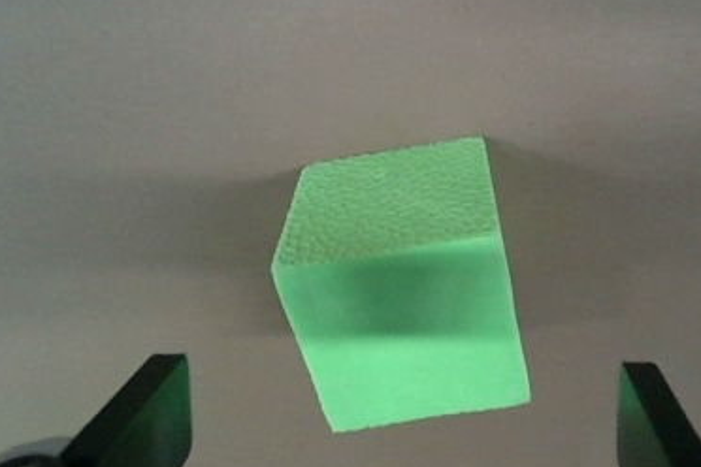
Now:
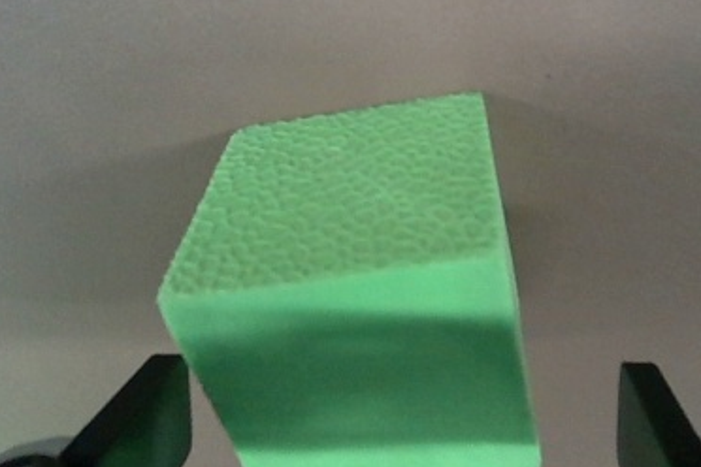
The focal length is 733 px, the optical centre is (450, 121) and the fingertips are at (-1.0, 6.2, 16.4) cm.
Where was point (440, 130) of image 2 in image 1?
[454, 162]
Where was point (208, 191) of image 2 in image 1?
[292, 205]
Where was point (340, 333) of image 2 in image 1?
[391, 292]
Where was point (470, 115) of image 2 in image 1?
[475, 151]
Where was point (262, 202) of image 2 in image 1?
[333, 211]
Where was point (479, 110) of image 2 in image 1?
[481, 148]
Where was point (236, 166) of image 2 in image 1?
[309, 189]
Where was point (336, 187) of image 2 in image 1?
[384, 199]
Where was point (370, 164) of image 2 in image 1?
[406, 185]
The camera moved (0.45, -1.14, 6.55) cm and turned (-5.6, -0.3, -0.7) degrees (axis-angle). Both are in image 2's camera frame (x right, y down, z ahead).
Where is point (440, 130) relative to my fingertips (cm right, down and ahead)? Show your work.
Same point in image 1: (454, 162)
Lens distortion: small
Without the rotation = (454, 162) rotated by (5.6, 0.3, 0.7) degrees = (458, 90)
Disparity in y = 90 - 130 = -40 px
Pixels from centre = 90 - 121 = -31 px
Depth = (focal length * move down - pixels from centre * move ahead) / disparity = (733 * (-1.14) - (-31) * 6.55) / (-40) = (-835.62 - (-203.05)) / (-40) = -632.57 / (-40) = 15.8 cm
Right of the camera = (x - centre x) * depth / focal length = (440 - 450) * 15.8 / 733 = -0.2 cm
Down from the camera = (y - centre y) * depth / focal length = (130 - 121) * 15.8 / 733 = 0.2 cm
Offset = (right, down, depth) - fingertips = (-0.2, 0.2, 15.8) - (-1.0, 6.2, 16.4) = (0.8, -6.0, -0.6) cm
Would closing now pinch that exact spot? no
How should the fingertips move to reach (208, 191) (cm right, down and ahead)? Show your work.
Same point in image 1: (292, 205)
Lens distortion: small
Without the rotation = (292, 205) rotated by (5.6, 0.3, 0.7) degrees = (296, 131)
Disparity in x = 296 - 208 = 88 px
Pixels from centre = 296 - 450 = -154 px
Depth = (focal length * move right - pixels from centre * move ahead) / disparity = (733 * 0.45 - (-154) * 6.55) / 88 = (329.85 - (-1008.7)) / 88 = 1338.55 / 88 = 15.2 cm
Right of the camera = (x - centre x) * depth / focal length = (208 - 450) * 15.2 / 733 = -5.0 cm
Down from the camera = (y - centre y) * depth / focal length = (191 - 121) * 15.2 / 733 = 1.5 cm
Offset = (right, down, depth) - fingertips = (-5.0, 1.5, 15.2) - (-1.0, 6.2, 16.4) = (-4.0, -4.7, -1.2) cm
Would closing now pinch that exact spot? no
